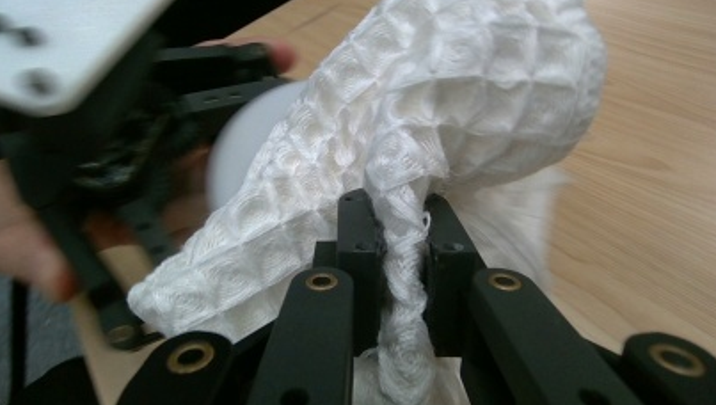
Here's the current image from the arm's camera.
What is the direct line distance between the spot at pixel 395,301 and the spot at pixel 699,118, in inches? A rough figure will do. ~12 in
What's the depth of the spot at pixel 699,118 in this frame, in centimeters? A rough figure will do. 27 cm.
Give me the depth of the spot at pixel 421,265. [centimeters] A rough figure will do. Estimated at 8 cm.
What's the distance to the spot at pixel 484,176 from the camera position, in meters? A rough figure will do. 0.11 m, roughly.
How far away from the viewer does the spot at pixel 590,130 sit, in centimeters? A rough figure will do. I'd estimate 28 cm.
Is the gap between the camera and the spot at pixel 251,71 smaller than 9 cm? No
